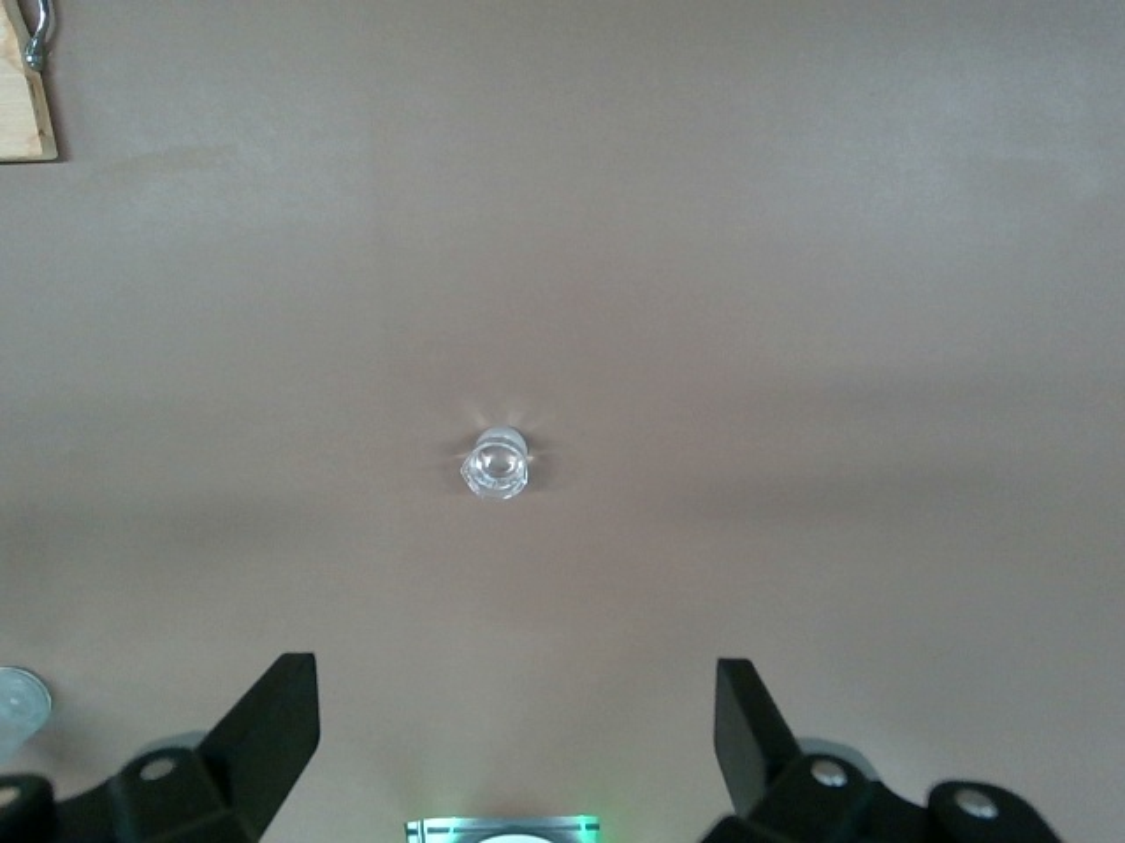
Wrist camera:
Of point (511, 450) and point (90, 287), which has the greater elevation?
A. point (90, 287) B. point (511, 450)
B

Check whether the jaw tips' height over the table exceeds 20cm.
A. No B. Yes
B

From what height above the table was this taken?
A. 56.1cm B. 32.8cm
A

